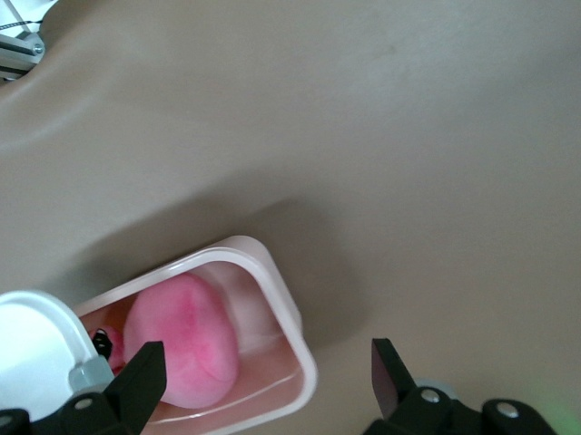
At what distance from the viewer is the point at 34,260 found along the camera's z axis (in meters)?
0.574

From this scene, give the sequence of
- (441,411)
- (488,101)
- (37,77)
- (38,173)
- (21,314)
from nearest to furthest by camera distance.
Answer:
(441,411), (21,314), (488,101), (37,77), (38,173)

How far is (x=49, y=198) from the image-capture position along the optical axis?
1.780ft

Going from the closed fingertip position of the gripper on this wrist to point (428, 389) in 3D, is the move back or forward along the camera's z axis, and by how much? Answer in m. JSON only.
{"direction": "back", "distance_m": 0.056}

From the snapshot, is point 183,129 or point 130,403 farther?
point 183,129

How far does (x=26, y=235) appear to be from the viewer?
0.563 metres

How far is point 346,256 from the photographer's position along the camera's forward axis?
53.0cm

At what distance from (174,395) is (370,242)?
33.5 centimetres

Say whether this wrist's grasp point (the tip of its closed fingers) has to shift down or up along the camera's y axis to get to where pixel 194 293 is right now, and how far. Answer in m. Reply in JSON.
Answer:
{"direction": "down", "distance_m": 0.035}

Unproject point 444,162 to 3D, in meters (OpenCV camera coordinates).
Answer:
(0.209, -0.078, 0.483)

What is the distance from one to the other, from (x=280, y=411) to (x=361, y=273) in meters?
0.223

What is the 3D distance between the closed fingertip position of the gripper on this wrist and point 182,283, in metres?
0.312

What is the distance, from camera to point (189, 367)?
0.429 m

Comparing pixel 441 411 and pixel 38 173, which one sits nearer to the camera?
pixel 441 411

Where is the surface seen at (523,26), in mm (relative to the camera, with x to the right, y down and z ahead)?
(285, -239, 432)

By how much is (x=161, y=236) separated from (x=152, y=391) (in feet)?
1.432

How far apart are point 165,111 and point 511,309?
1.943 ft

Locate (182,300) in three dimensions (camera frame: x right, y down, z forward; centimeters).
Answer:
(-13.9, 10.2, 43.8)

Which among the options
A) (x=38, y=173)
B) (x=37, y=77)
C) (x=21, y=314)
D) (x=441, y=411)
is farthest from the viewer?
(x=38, y=173)

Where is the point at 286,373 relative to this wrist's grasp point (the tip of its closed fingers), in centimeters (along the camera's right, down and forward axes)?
(0.2, 14.9, 30.8)

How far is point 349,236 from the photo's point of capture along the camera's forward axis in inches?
20.54

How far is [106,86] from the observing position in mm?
490

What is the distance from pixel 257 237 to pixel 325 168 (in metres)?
0.145

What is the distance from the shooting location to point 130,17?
1.520 ft

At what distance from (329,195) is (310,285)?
14.4 centimetres

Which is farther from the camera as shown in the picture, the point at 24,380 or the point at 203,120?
the point at 203,120

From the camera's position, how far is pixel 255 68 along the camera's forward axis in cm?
46.9
